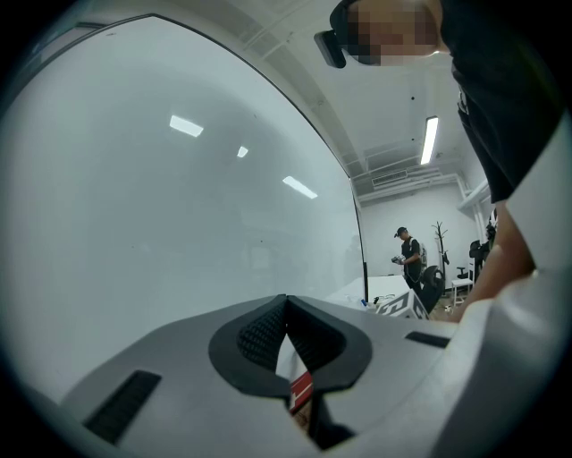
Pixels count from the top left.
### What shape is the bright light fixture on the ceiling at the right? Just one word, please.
Rectangular

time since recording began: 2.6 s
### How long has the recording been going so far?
It has been going for 2.6 seconds.

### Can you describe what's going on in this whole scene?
A gripper with dark jaws is held in front of a big, shiny whiteboard in a bright, white-walled room. Someone in dark clothing leans in close on the right, and the background holds a coat rack, a white surface and some seating.

### Which is farther out, the board at pixel (162, 197) or pixel (264, 232)? Answer in JSON.
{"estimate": "pixel (264, 232)"}

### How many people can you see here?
There are two people in view.

### Are the camera and pixel (200, 216) separated by more than 62 mm? Answer in JSON.
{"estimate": true}

